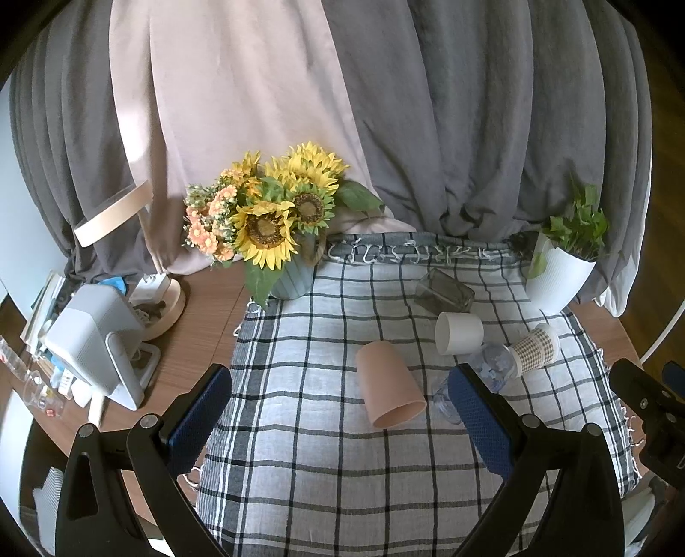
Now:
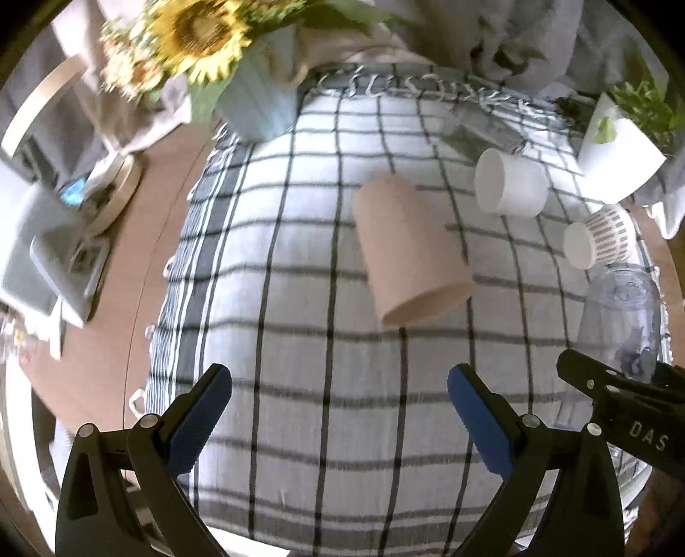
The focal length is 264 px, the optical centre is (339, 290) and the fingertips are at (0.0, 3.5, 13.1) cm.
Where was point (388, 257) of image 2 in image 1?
[376, 391]
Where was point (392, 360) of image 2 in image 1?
[380, 448]
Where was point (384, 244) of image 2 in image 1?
[374, 384]
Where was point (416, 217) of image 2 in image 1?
[393, 363]
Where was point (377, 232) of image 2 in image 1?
[369, 374]
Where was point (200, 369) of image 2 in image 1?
[252, 456]
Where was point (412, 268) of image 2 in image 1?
[390, 394]
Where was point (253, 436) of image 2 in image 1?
[290, 497]
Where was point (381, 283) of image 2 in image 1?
[371, 404]
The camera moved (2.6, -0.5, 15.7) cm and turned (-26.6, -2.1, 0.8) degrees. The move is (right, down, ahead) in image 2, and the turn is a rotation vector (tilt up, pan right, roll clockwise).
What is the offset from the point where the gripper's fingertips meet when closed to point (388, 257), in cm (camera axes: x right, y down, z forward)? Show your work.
Same point in image 1: (376, 391)
Lens distortion: small
Without the rotation = (376, 391) rotated by (26.6, 2.1, -0.8) degrees = (384, 263)
Disparity in y = 263 - 257 = 6 px, too small to triangulate
Estimated depth ~ 17.4 cm
Right of the camera = (x - centre x) * depth / focal length = (388 - 339) * 17.4 / 264 = 3.2 cm
Down from the camera = (y - centre y) * depth / focal length = (257 - 290) * 17.4 / 264 = -2.2 cm
Offset = (right, down, depth) - fingertips = (3.2, -2.2, 17.4) - (0.0, 3.5, 13.1) = (3.2, -5.7, 4.3) cm
Would closing now pinch that exact spot? no
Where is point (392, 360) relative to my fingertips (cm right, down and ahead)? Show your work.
Same point in image 1: (380, 448)
Lens distortion: too large to triangulate
Estimated depth ~ 20.9 cm
Right of the camera ~ 4.4 cm
Down from the camera ~ 5.7 cm
Offset = (right, down, depth) - fingertips = (4.4, 5.7, 20.9) - (0.0, 3.5, 13.1) = (4.4, 2.2, 7.8) cm
Would closing now pinch that exact spot? no
